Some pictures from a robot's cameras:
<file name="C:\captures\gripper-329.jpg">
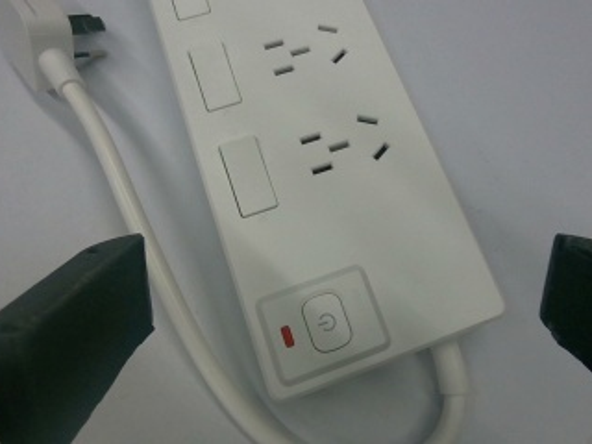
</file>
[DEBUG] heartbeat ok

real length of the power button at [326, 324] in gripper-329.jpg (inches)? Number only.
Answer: 0.7
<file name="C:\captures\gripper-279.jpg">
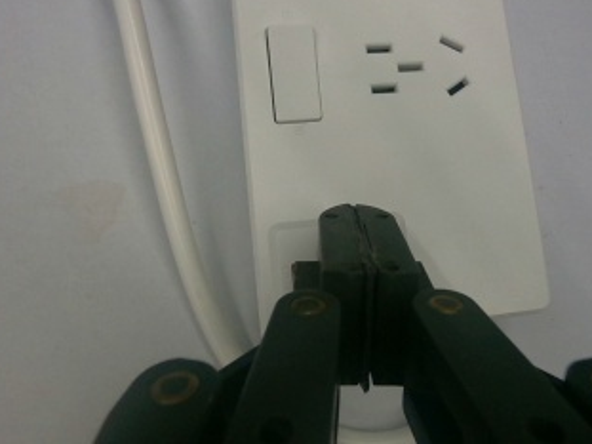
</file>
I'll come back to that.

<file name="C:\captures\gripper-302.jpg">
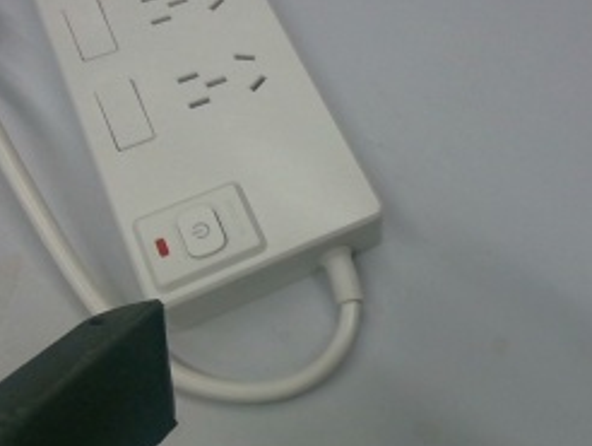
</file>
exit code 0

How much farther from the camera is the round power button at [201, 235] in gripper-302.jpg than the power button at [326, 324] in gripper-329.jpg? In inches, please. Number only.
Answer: 1.7
